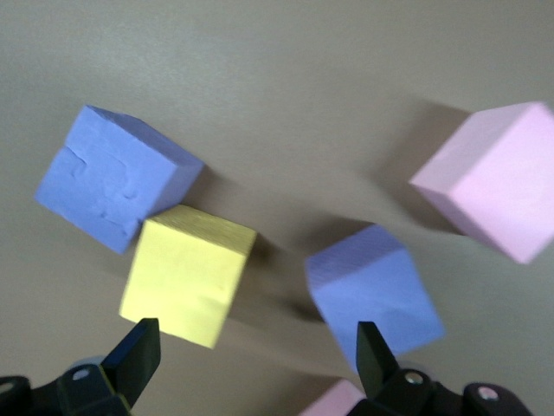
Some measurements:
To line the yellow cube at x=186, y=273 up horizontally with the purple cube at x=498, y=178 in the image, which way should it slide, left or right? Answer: right
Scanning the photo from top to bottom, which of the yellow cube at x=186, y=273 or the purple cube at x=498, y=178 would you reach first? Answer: the purple cube
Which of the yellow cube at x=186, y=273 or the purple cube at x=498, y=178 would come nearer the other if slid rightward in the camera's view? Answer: the yellow cube
